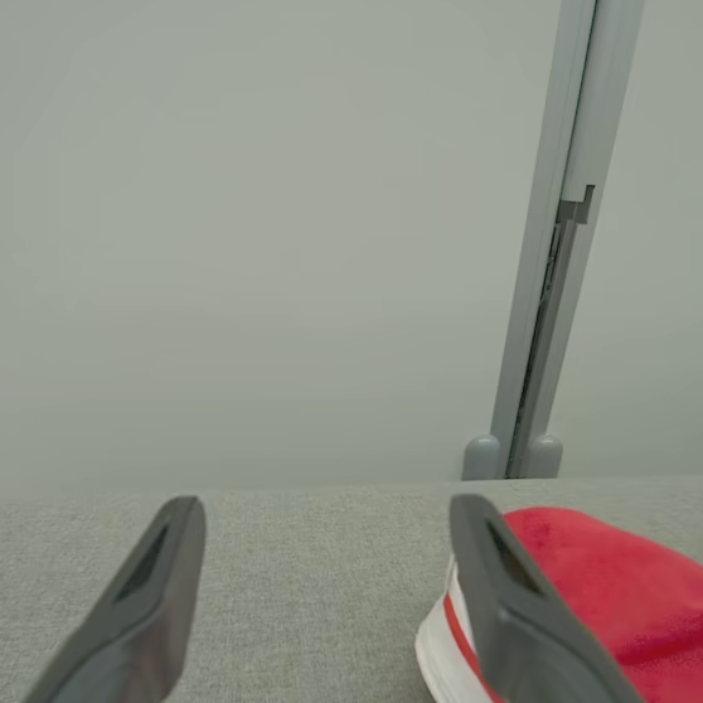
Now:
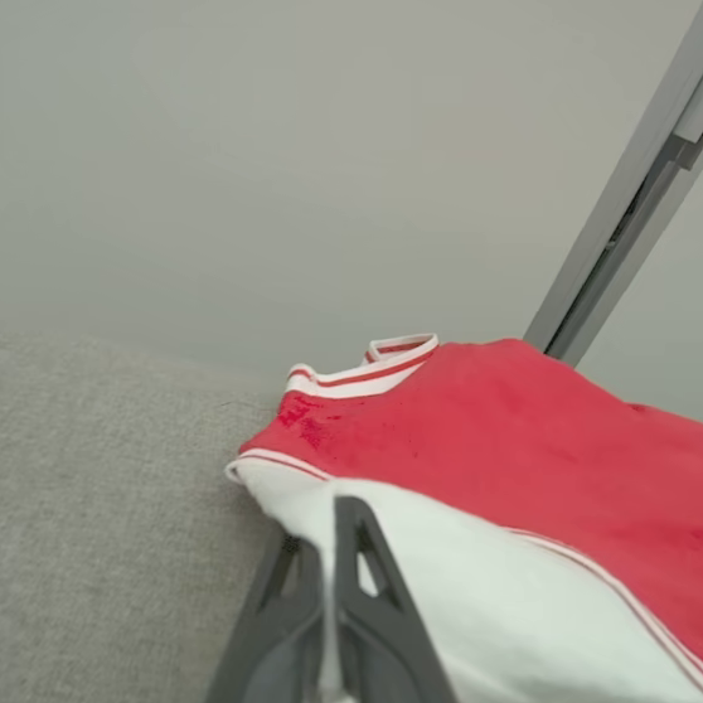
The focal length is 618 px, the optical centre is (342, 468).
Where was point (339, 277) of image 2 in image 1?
[325, 389]
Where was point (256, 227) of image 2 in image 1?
[246, 369]
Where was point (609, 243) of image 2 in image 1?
[543, 296]
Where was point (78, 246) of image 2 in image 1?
[107, 424]
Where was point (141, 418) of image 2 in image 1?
hidden
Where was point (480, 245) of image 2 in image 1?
[433, 329]
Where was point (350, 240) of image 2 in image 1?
[325, 357]
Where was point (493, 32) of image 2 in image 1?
[388, 170]
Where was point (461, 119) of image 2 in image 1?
[385, 239]
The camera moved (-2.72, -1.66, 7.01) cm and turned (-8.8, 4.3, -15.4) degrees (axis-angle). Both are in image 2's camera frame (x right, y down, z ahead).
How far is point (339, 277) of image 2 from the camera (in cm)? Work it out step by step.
Same point in image 1: (325, 389)
Lens distortion: small
With the camera's turn undone = (325, 389) rotated by (8.8, -4.3, 15.4) degrees = (313, 282)
Disparity in x = 313 - 339 = -26 px
Pixels from centre = 313 - 342 = -29 px
Depth = (focal length · move right - pixels from centre · move ahead) / disparity = (618 · (-2.72) - (-29) · 7.01) / (-26) = (-1680.96 - (-203.29)) / (-26) = -1477.67 / (-26) = 56.8 cm
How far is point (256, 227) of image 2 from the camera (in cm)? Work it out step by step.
Same point in image 1: (246, 369)
Lens distortion: small
With the camera's turn undone = (246, 369) rotated by (8.8, -4.3, 15.4) degrees = (238, 237)
Disparity in x = 238 - 256 = -18 px
Pixels from centre = 238 - 342 = -104 px
Depth = (focal length · move right - pixels from centre · move ahead) / disparity = (618 · (-2.72) - (-104) · 7.01) / (-18) = (-1680.96 - (-729.04)) / (-18) = -951.92 / (-18) = 52.9 cm
